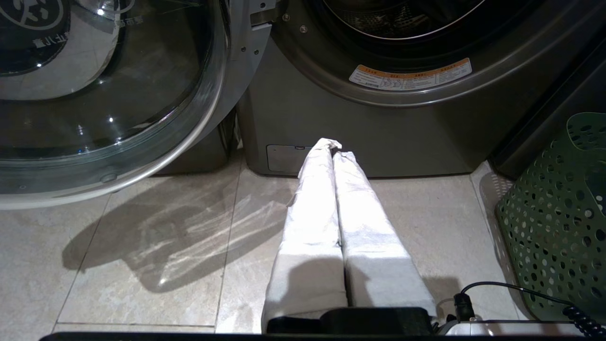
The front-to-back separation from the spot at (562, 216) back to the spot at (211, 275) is 13cm.
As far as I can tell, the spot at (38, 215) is 78cm from the camera.
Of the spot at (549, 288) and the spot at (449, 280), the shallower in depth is the spot at (549, 288).
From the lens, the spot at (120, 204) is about 80cm away.
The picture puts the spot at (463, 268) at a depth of 74cm.
